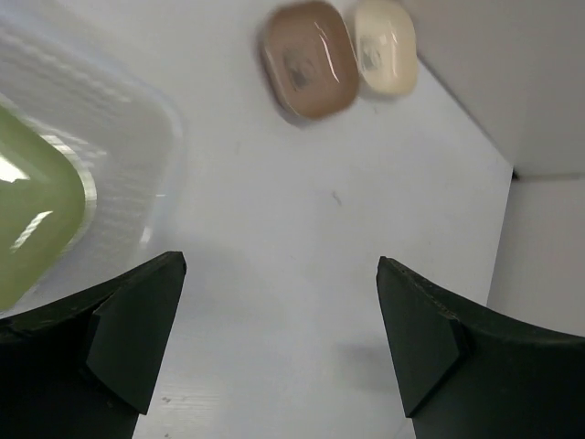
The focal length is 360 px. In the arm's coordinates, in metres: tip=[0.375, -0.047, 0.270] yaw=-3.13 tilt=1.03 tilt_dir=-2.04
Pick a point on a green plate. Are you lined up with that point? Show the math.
Green plate: pixel (46, 203)
Spot straight below the gripper: (127, 234)
Gap right in the picture ~ -0.071 m
Gap up in the picture ~ 0.027 m
Picture right, in the arm's axes = (cos(yaw), sin(yaw)) = (cos(-3.13), sin(-3.13)) = (-1.000, -0.012)
Picture up, in the arm's axes = (-sin(yaw), cos(yaw)) = (0.012, -1.000)
Move = gap right * picture right + gap up * picture up = -0.071 * (-1.000, -0.012) + 0.027 * (0.012, -1.000) = (0.071, -0.026) m
Goal = tip + move = (0.375, -0.047) + (0.071, -0.026) = (0.446, -0.073) m
Distance to move = sqrt(0.071**2 + (-0.026)**2) = 0.076 m
Lined up (within 0.02 m)? 0.076 >= 0.02, so no
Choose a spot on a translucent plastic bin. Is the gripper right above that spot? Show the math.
Translucent plastic bin: pixel (74, 95)
Spot straight below the gripper: (127, 234)
Gap right in the picture ~ -0.051 m
Gap up in the picture ~ 0.115 m
Picture right, in the arm's axes = (cos(yaw), sin(yaw)) = (cos(-3.13), sin(-3.13)) = (-1.000, -0.012)
Picture up, in the arm's axes = (-sin(yaw), cos(yaw)) = (0.012, -1.000)
Move = gap right * picture right + gap up * picture up = -0.051 * (-1.000, -0.012) + 0.115 * (0.012, -1.000) = (0.052, -0.114) m
Goal = tip + move = (0.375, -0.047) + (0.052, -0.114) = (0.427, -0.161) m
Distance to move = sqrt(0.052**2 + (-0.114)**2) = 0.125 m
Lined up (within 0.02 m)? 0.125 >= 0.02, so no
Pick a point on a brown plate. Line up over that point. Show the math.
Brown plate: pixel (312, 68)
Spot straight below the gripper: (127, 234)
Gap right in the picture ~ 0.230 m
Gap up in the picture ~ 0.220 m
Picture right, in the arm's axes = (cos(yaw), sin(yaw)) = (cos(-3.13), sin(-3.13)) = (-1.000, -0.012)
Picture up, in the arm's axes = (-sin(yaw), cos(yaw)) = (0.012, -1.000)
Move = gap right * picture right + gap up * picture up = 0.230 * (-1.000, -0.012) + 0.220 * (0.012, -1.000) = (-0.227, -0.223) m
Goal = tip + move = (0.375, -0.047) + (-0.227, -0.223) = (0.148, -0.270) m
Distance to move = sqrt((-0.227)**2 + (-0.223)**2) = 0.318 m
Lined up already (within 0.02 m)? 0.318 >= 0.02, so no
